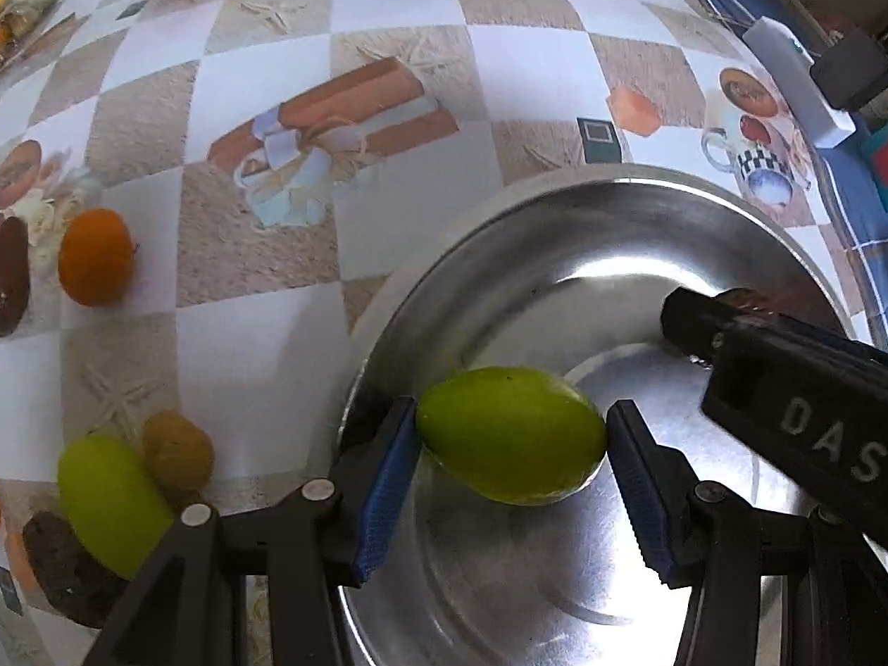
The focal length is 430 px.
Judging by the photo, is the brownish kiwi more to the left or more to the right than the steel bowl at (x=501, y=248)?
A. left B. right
Answer:
A.
Taking the brownish kiwi as the fixed target, in which direction, right or left, must the green mango travel within the frame?
A. left B. right
Answer:
A.
Is the green mango broader than 3 centimetres?
A. No B. Yes
Answer:
B.
Relative to the photo, should the steel bowl at (x=501, y=248) be pushed down or up so it arrives at the brownish kiwi?
A. up B. down
Answer:
B.
When the steel bowl at (x=501, y=248) is moved to the green mango, is the motion up or down in the image?
A. down B. up
Answer:
A.
